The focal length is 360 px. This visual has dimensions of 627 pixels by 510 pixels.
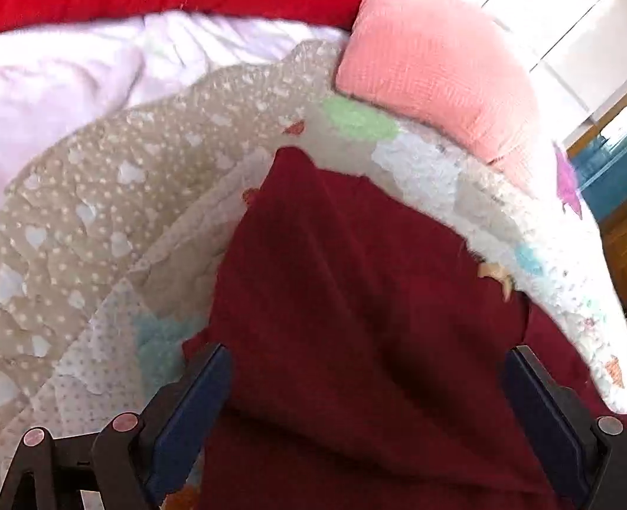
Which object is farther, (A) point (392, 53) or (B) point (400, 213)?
(A) point (392, 53)

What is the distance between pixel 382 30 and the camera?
0.37 metres

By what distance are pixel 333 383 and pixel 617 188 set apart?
3.50 m

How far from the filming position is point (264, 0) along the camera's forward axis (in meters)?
0.38

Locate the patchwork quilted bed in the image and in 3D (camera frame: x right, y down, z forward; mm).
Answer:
[77, 247], at (-119, -4, 154)

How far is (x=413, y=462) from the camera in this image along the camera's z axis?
6.06 inches

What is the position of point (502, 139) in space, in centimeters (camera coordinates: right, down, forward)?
(25.7, -16.3, 43.4)

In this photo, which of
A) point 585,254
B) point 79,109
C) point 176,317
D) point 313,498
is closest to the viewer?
point 313,498

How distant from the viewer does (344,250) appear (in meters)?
0.21

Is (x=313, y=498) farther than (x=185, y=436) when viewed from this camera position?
Yes

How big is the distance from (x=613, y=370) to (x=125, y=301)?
1.734 ft

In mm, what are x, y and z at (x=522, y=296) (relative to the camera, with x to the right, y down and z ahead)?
(206, 42, 316)

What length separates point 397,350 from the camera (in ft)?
0.64

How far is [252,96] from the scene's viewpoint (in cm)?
30.6

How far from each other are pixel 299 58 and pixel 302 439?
390mm

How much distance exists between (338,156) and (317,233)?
13.9cm

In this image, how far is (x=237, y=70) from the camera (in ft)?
1.02

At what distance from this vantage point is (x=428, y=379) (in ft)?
0.62

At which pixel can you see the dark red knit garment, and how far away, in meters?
(361,342), 0.186 meters
